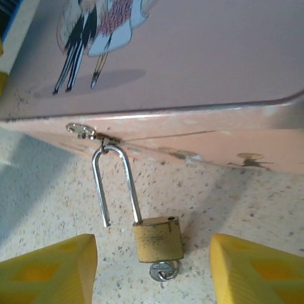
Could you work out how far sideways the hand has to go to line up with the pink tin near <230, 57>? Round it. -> right 1 inch
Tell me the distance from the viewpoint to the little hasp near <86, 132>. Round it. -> approximately 6 inches
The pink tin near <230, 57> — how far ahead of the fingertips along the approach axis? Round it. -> approximately 1 inch
